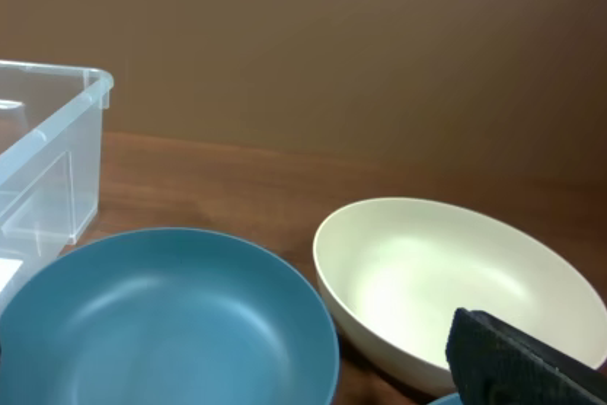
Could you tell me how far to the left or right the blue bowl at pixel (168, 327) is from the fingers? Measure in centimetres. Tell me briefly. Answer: Probably 4.9 cm to the left.
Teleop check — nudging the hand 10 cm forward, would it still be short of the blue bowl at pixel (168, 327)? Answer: yes
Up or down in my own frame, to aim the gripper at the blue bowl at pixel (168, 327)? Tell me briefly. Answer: The gripper should go down.
